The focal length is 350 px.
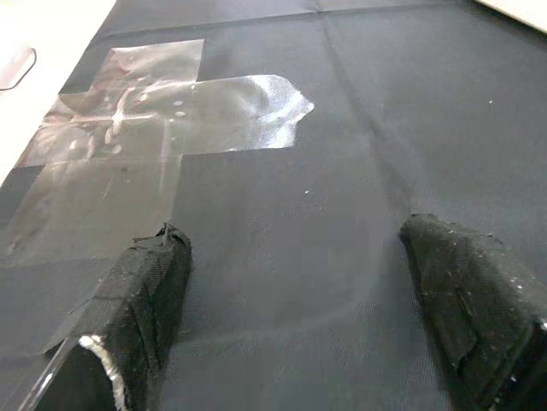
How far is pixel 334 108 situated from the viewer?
0.154m

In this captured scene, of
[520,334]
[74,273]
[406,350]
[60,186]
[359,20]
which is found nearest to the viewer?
[520,334]

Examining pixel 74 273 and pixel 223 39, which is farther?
pixel 223 39

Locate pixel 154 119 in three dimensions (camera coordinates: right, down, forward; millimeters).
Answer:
(-56, -39, 157)

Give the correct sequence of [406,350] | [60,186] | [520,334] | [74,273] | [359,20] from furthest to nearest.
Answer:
[359,20]
[60,186]
[74,273]
[406,350]
[520,334]

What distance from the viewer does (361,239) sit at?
10.8cm

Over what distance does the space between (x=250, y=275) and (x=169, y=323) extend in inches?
1.07

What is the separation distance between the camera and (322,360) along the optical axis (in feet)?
0.284

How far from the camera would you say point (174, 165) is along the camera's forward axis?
0.140 metres

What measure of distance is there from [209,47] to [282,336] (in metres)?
0.166

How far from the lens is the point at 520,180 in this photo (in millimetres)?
122

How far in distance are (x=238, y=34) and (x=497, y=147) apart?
0.148 metres

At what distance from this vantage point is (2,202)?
5.17 inches

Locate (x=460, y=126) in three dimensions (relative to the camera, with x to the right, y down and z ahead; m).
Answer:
(0.073, -0.032, 0.141)

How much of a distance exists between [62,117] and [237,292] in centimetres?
12.9

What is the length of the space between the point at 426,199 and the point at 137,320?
0.311 feet

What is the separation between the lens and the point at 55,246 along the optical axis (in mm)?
117

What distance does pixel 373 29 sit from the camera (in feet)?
0.628

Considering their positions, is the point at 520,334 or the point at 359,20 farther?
the point at 359,20

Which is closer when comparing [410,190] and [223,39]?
[410,190]

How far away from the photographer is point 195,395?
8.2 centimetres

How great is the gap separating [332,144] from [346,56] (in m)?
0.069

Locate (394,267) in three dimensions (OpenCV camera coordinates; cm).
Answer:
(3.3, 1.8, 10.0)
